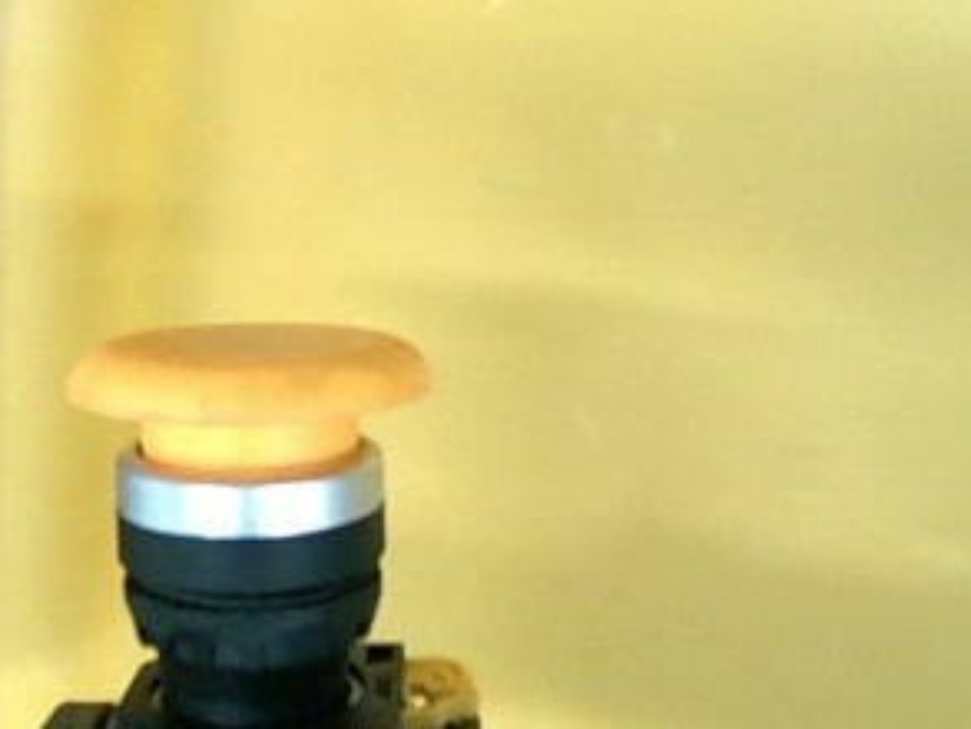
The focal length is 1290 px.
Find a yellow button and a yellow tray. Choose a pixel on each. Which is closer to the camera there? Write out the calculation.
Yellow button: at (253, 402), depth ~ 13.3 cm
Yellow tray: at (843, 87), depth ~ 19.9 cm
Comparison: 13.3 < 19.9
Closer: yellow button
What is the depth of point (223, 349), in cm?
14.4
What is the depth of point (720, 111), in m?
0.203
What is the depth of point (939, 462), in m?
0.214
